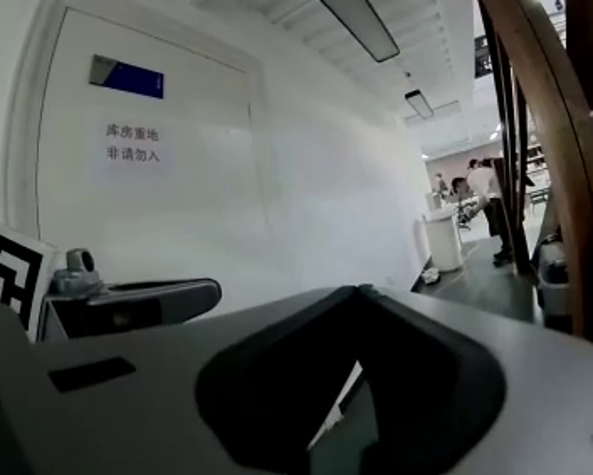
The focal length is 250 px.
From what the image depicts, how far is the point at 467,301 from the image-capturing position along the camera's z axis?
2.121 meters

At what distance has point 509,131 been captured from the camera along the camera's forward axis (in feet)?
3.623

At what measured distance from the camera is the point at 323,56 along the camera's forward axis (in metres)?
1.863

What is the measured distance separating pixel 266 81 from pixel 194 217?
2.966 feet

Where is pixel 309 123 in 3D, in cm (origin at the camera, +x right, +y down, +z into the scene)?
(7.0, -76.8, 161.2)

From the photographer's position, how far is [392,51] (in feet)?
4.530

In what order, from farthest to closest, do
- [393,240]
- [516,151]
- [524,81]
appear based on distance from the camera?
[393,240], [516,151], [524,81]

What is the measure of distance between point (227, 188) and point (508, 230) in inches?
106.67

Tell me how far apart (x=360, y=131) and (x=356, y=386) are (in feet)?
6.996

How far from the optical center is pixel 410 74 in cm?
231.3

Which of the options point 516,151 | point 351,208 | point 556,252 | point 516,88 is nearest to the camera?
point 516,88

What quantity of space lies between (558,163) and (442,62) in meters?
2.528

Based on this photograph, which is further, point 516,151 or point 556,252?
point 516,151

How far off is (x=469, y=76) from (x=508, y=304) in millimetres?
2567

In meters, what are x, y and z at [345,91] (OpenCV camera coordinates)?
(0.428, -1.389, 2.124)

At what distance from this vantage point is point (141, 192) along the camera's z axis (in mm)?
826

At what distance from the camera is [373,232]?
216.3cm

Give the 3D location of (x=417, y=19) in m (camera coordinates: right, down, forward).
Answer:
(0.912, -1.724, 1.371)

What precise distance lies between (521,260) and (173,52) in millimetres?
3228

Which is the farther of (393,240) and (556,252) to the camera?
(393,240)

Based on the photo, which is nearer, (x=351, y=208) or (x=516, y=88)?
(x=516, y=88)

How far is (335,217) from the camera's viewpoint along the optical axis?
67.83 inches

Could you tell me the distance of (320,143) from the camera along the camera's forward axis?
1686 millimetres
